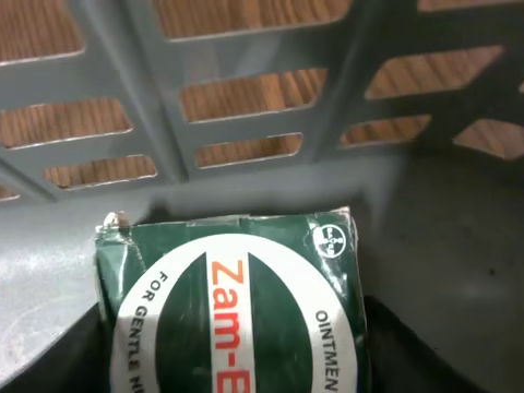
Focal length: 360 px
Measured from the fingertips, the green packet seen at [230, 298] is 22 millimeters away.
